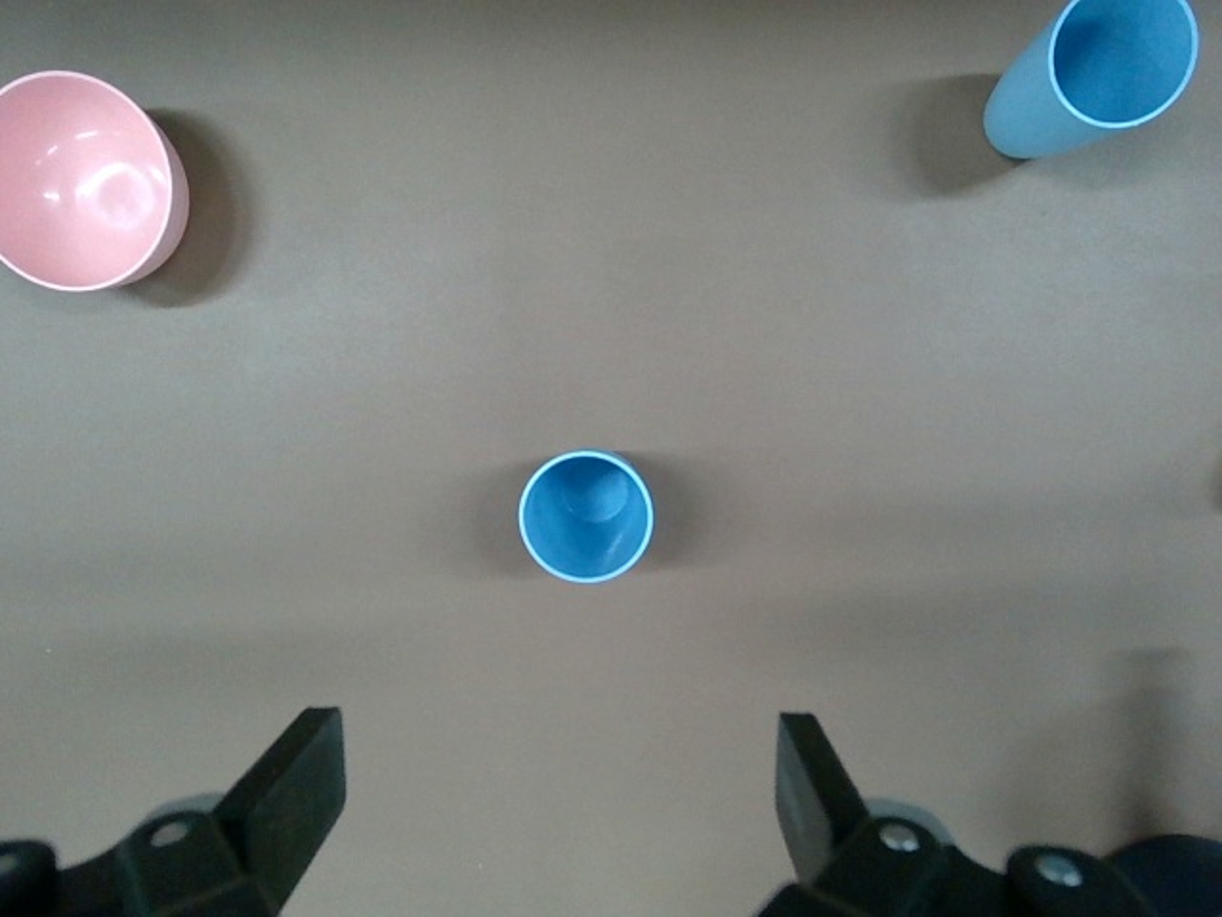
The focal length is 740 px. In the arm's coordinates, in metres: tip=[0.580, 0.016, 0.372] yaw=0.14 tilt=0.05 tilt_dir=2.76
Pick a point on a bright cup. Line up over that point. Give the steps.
Bright cup: at (587, 505)
Spot straight below the gripper: (616, 495)
Error right in the image: about -0.021 m
Error up in the image: about -0.007 m
Image right, in the arm's axes = (cos(yaw), sin(yaw)) = (cos(0.14), sin(0.14)) = (0.990, 0.140)
Image up, in the arm's axes = (-sin(yaw), cos(yaw)) = (-0.140, 0.990)
Move = error right * image right + error up * image up = -0.021 * (0.990, 0.140) + (-0.007) * (-0.140, 0.990) = (-0.020, -0.010) m
New position = tip + move = (0.580, 0.016) + (-0.020, -0.010) = (0.560, 0.006) m
Distance to move = sqrt((-0.020)^2 + (-0.010)^2) = 0.022 m
Already lined up (within 0.02 m)? 0.022 >= 0.02, so no
